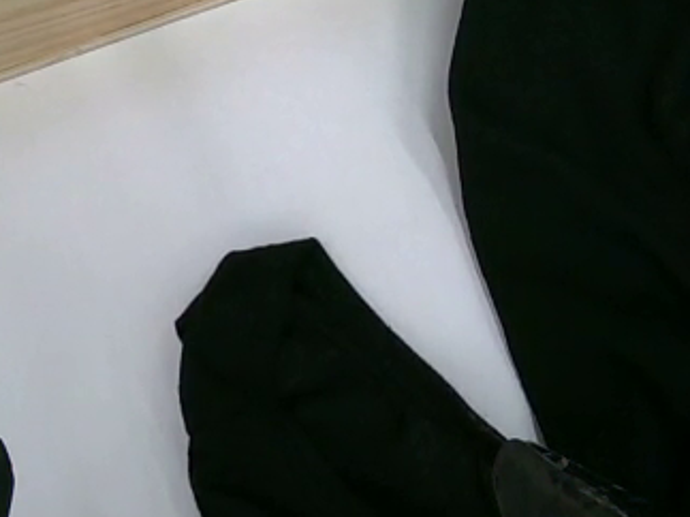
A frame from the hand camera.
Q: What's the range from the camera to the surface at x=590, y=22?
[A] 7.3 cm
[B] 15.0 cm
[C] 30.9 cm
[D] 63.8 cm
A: C
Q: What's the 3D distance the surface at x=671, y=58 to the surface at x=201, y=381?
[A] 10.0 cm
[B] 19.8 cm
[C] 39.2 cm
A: B
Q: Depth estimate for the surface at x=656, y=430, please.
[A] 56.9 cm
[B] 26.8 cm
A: B
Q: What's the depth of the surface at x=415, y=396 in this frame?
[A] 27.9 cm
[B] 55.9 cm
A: A
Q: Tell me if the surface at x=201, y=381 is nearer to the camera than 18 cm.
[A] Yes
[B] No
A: B
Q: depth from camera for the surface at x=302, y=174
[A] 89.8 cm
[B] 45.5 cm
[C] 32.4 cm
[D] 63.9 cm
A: C
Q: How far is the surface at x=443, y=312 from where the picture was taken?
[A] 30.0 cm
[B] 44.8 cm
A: A
